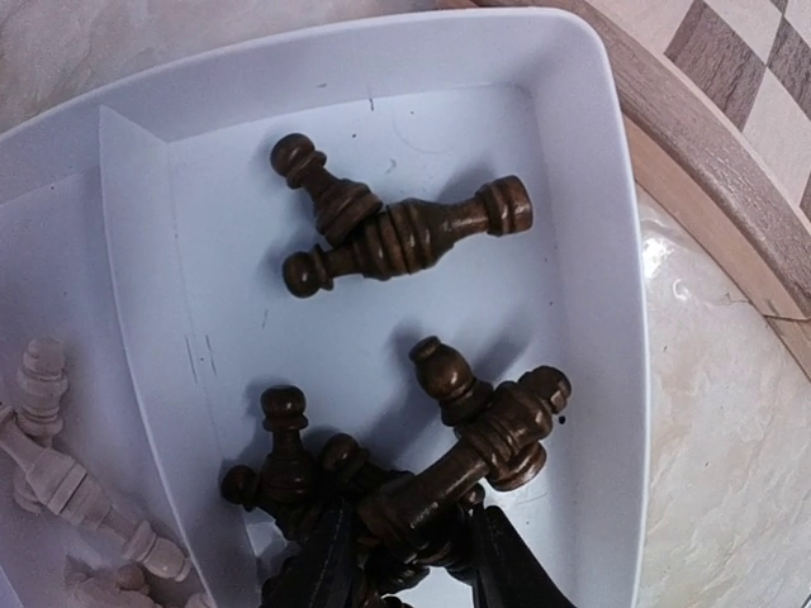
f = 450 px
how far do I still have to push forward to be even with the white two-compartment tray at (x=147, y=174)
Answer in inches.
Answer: 1.4 in
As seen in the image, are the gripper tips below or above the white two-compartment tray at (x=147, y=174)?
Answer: below
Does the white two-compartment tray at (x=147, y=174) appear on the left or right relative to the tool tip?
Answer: left
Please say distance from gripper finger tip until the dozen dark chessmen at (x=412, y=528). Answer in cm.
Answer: 0.8 cm
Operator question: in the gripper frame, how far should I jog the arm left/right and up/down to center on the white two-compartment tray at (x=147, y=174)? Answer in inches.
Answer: left 2.5 in; up 2.9 in
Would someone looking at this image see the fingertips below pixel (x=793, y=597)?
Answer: no
